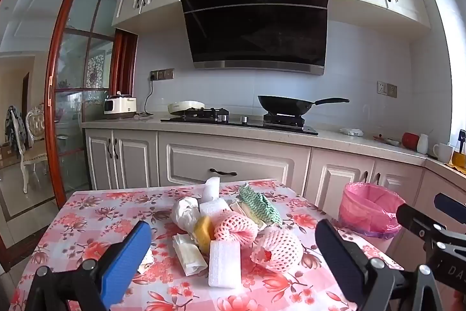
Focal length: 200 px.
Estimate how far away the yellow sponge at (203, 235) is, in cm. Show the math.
Actual size ≈ 3.9 cm
Edge pixels: (193, 235), (214, 235)
Apparent size = 214 − 193 = 21 px
Distance from the camera = focal length × actual size ÷ apparent size = 200 × 3.9 ÷ 21 = 37.1 cm
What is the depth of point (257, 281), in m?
0.307
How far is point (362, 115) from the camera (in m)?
1.111
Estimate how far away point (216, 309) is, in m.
0.245
